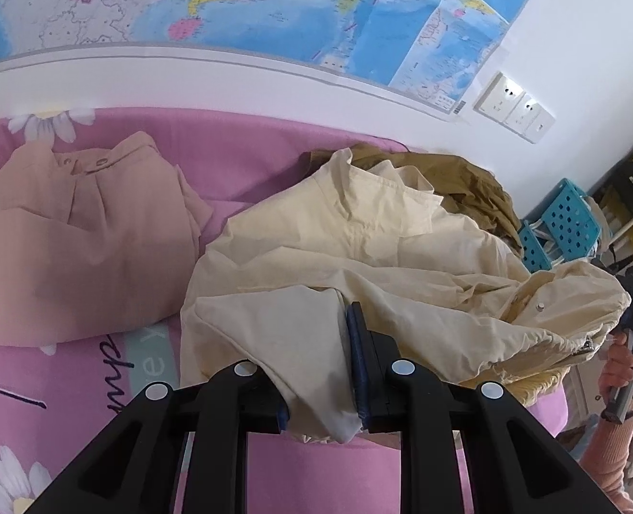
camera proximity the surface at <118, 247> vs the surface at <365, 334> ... The surface at <365, 334>
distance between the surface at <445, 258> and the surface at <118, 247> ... 36.7 centimetres
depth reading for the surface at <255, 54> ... 26.7 centimetres
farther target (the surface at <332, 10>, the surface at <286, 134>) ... The surface at <286, 134>
